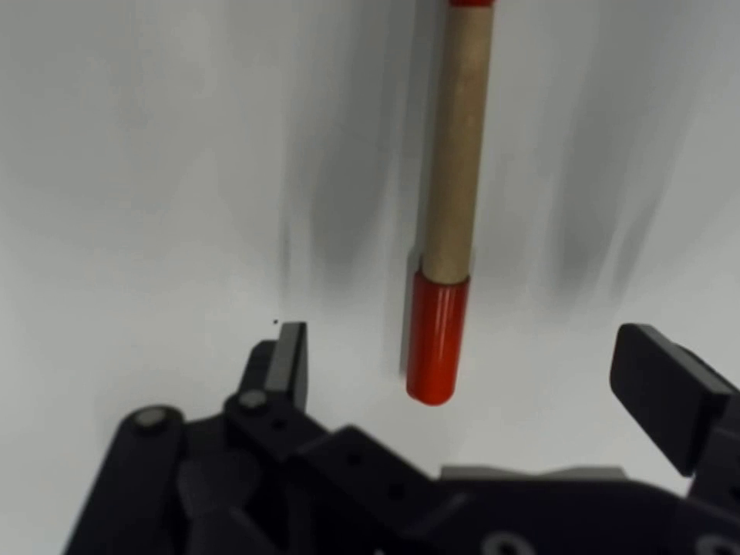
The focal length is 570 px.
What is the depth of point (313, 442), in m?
0.097
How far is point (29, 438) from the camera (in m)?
0.225
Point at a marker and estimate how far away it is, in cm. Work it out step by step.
Position in the image: (458, 153)
Edges: (427, 198), (475, 204)
Size in the image = sqrt((475 - 427)**2 + (204 - 198)**2) = 48 px
Physical size ~ 1.4 cm
Depth = focal length * physical size / size in the image = 570 * 1.4 / 48 = 16.6 cm
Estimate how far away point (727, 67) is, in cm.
15.3
